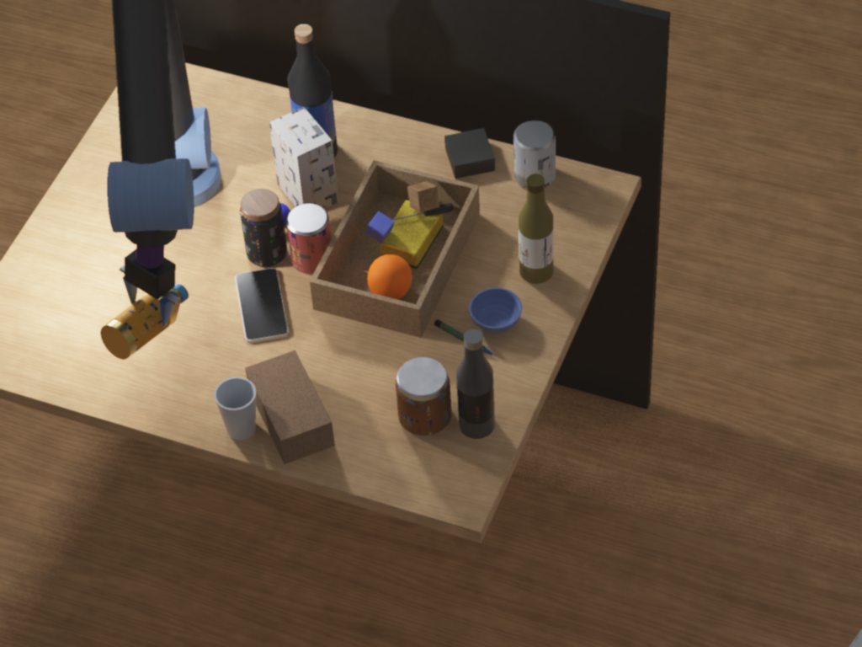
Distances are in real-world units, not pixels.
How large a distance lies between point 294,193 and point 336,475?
602mm

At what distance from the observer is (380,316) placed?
3.898 meters

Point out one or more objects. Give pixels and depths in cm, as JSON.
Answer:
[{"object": "jar", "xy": [263, 227], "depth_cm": 393.4}, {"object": "screwdriver", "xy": [433, 211], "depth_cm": 401.3}]

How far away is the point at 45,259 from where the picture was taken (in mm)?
4053

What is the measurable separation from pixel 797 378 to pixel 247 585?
123.6 centimetres

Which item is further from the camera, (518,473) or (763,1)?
(763,1)

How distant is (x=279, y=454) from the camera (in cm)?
375.3

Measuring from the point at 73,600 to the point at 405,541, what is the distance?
670 millimetres

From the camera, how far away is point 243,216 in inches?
155.10

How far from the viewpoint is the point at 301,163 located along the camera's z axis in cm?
398.5

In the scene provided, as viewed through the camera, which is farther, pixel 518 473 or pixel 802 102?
pixel 802 102

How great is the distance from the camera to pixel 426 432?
375.6 cm

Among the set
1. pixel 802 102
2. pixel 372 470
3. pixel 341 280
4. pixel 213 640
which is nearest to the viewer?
pixel 372 470

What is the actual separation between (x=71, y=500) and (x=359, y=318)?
1049mm

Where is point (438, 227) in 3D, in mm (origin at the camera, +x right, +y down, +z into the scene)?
(14, -169, 4038)

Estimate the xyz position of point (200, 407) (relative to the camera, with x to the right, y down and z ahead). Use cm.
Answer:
(-38.6, 14.0, 382.7)

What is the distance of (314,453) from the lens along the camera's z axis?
12.322 feet

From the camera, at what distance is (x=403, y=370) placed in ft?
12.210
